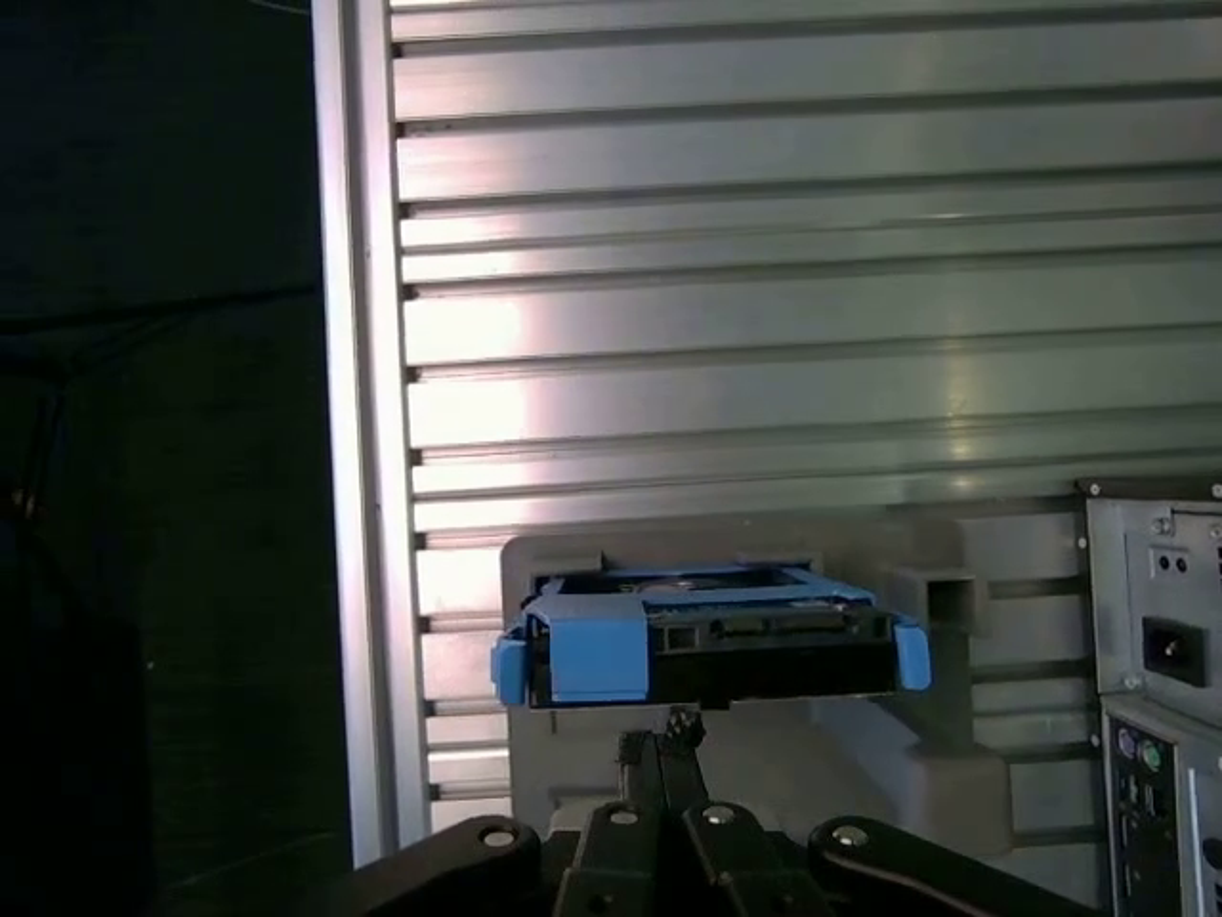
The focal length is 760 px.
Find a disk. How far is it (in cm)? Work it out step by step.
Location: (707, 640)
Edge pixels: (496, 645), (923, 629)
Size in the image = √((923 − 496)² + (645 − 629)²) = 427 px
Physical size ≈ 11.2 cm
Depth = focal length × physical size ÷ size in the image = 760 × 11.2 ÷ 427 = 19.9 cm
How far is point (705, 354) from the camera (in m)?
0.363
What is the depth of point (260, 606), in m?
1.165
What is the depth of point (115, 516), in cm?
117.0
